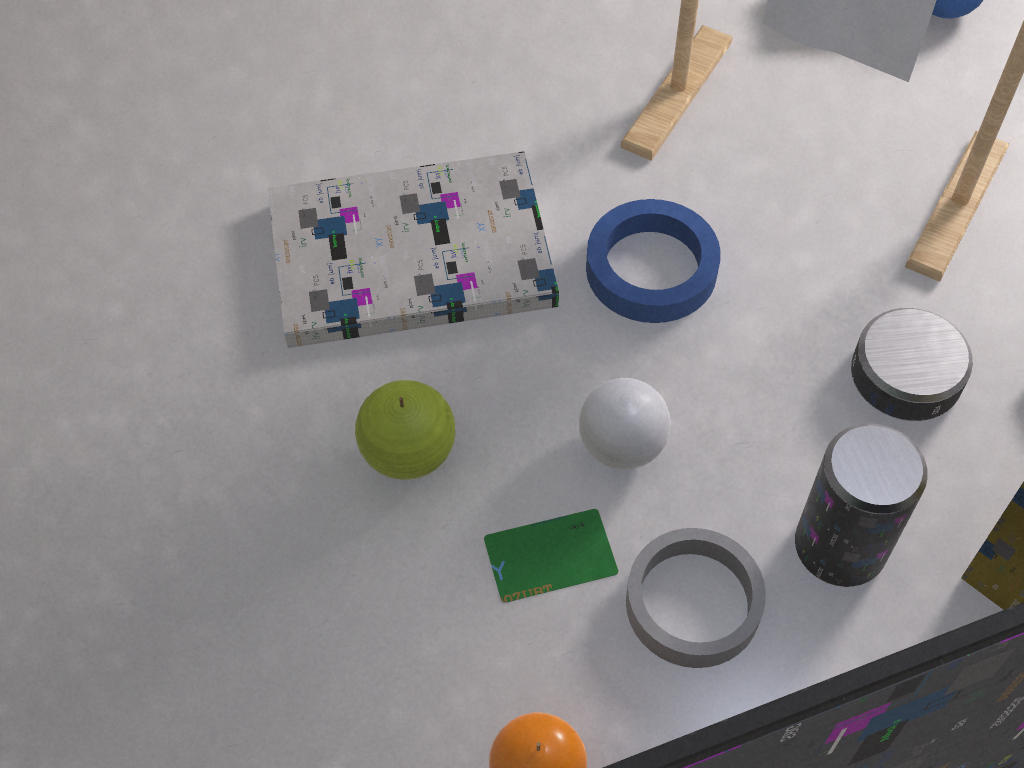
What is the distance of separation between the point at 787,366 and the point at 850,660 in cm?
23.9

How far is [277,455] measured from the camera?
103.8cm

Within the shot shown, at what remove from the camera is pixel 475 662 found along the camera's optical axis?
37.47 inches

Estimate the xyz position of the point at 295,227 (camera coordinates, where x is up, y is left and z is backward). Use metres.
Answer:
(0.127, 0.175, -1.127)

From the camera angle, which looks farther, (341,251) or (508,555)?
(341,251)

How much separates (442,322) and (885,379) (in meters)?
0.34

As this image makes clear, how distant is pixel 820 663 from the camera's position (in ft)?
3.12

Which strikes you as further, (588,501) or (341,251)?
(341,251)

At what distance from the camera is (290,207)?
3.733ft

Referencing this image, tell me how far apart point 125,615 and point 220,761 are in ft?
0.42

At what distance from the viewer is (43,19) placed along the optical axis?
4.209 feet

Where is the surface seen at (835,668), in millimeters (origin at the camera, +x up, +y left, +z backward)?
(-194, -220, -948)

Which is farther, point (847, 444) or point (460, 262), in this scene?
point (460, 262)

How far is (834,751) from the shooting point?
21.41 inches

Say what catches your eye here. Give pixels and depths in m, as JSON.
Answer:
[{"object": "book", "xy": [409, 249], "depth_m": 1.114}, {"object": "ball", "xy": [624, 423], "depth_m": 0.979}]

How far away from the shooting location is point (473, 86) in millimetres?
1235

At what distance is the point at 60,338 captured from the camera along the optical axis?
3.593ft

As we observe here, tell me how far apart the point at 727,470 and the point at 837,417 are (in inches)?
3.85
